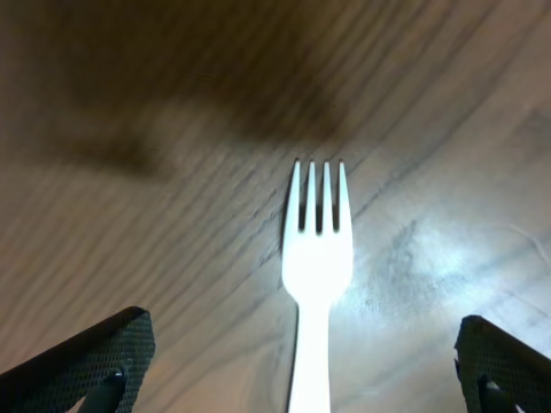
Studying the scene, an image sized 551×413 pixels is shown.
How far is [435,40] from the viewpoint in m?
0.115

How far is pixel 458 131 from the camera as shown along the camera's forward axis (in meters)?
0.125

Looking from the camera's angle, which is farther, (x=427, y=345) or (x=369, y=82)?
(x=427, y=345)

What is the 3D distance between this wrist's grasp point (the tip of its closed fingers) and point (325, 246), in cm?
5.1

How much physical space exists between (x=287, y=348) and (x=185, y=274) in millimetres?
55

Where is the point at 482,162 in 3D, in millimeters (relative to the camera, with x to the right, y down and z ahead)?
(75, -16, 129)

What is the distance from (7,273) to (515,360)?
6.89 inches

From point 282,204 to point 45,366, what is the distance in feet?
0.286

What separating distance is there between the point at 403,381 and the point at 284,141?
12.3 cm

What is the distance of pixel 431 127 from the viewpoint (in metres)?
0.126

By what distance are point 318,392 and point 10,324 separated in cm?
13.6

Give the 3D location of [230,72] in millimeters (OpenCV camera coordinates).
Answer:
(-15, -44, 123)

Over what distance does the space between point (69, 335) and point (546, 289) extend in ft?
0.665

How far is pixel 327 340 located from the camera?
16.0cm

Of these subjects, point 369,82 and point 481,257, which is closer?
point 369,82

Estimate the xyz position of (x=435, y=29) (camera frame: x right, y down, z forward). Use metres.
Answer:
(0.051, -0.057, 0.114)

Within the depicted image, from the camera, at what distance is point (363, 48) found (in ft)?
0.386

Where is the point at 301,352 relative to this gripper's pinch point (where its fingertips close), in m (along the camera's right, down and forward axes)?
(0.005, 0.030, 0.068)

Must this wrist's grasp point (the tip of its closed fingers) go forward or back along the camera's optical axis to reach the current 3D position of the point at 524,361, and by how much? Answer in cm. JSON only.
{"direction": "back", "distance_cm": 2.9}

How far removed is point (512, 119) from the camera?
0.403ft

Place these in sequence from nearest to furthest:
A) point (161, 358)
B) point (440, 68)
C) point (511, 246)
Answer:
point (440, 68), point (511, 246), point (161, 358)

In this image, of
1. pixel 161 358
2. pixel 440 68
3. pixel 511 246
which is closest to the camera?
pixel 440 68

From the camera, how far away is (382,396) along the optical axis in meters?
0.171

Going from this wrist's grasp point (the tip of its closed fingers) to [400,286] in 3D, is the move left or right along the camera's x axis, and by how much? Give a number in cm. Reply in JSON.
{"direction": "right", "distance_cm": 4.4}

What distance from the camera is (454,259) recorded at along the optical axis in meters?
0.144

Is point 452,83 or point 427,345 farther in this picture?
point 427,345

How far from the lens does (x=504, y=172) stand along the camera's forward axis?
0.426ft
